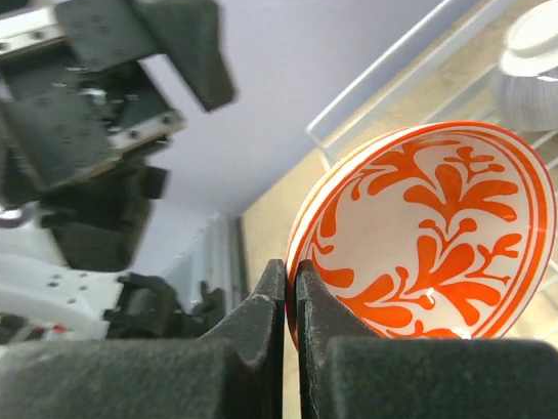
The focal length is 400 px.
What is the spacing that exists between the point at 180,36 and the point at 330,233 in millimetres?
126

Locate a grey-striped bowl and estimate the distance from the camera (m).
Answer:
(552, 59), 0.288 m

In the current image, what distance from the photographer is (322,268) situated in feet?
0.54

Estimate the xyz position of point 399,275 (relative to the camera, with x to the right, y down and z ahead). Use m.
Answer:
(0.055, 0.030, 0.181)

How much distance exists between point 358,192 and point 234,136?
1.753ft

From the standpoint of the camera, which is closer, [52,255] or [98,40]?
[98,40]

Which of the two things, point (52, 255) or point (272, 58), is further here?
point (272, 58)

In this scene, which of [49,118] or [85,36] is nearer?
[49,118]

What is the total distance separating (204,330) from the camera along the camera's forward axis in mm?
525

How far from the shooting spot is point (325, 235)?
0.532 feet

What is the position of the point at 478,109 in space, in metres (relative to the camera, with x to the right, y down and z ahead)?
(0.223, -0.112, 0.442)

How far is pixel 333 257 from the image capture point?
0.549ft

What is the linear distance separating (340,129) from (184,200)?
30.3cm

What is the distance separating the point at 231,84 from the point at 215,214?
559mm

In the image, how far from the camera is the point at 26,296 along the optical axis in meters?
0.41

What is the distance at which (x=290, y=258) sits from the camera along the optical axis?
0.13 m

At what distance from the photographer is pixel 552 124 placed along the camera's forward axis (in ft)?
1.00

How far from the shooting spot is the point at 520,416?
0.097 feet
